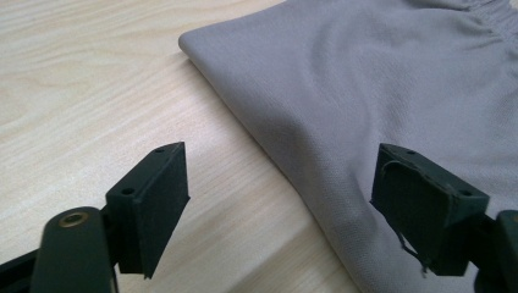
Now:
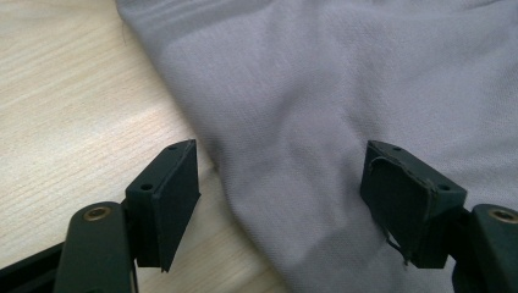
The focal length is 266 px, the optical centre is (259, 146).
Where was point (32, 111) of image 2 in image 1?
[111, 147]
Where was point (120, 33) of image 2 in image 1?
[177, 76]
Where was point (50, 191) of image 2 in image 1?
hidden
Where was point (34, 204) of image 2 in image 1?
hidden
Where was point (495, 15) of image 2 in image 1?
[489, 55]
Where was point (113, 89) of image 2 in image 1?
[178, 125]
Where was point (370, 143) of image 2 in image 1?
on the gripper
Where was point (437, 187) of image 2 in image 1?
on the gripper
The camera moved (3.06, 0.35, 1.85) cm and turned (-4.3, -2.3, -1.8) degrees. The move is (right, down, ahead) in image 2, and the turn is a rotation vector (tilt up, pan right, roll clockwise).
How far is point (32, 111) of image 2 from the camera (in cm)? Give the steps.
In image 1: (111, 147)
Lens distortion: small
With the camera's turn undone = (111, 147) rotated by (4.3, 2.3, 1.8) degrees = (125, 123)
Disparity in x = 125 - 32 = 93 px
Pixels from centre = 125 - 259 = -134 px
Depth = (focal length * move right - pixels from centre * move ahead) / disparity = (266 * 3.06 - (-134) * 1.85) / 93 = (813.96 - (-247.9)) / 93 = 1061.86 / 93 = 11.4 cm
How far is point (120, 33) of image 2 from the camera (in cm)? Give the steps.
In image 1: (177, 76)
Lens distortion: small
With the camera's turn undone = (177, 76) rotated by (4.3, 2.3, 1.8) degrees = (189, 53)
Disparity in x = 189 - 120 = 69 px
Pixels from centre = 189 - 259 = -70 px
Depth = (focal length * move right - pixels from centre * move ahead) / disparity = (266 * 3.06 - (-70) * 1.85) / 69 = (813.96 - (-129.5)) / 69 = 943.46 / 69 = 13.7 cm
